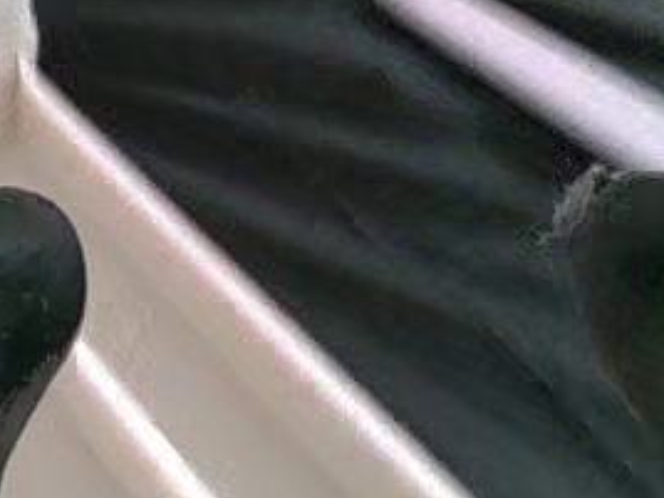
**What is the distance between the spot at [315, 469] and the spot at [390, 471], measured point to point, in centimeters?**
Approx. 2.1 centimetres.

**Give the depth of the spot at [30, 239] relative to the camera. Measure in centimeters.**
Approx. 8.6 centimetres.

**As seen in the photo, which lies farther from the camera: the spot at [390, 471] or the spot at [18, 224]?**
The spot at [390, 471].

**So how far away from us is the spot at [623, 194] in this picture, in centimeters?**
Approx. 9.5 centimetres.

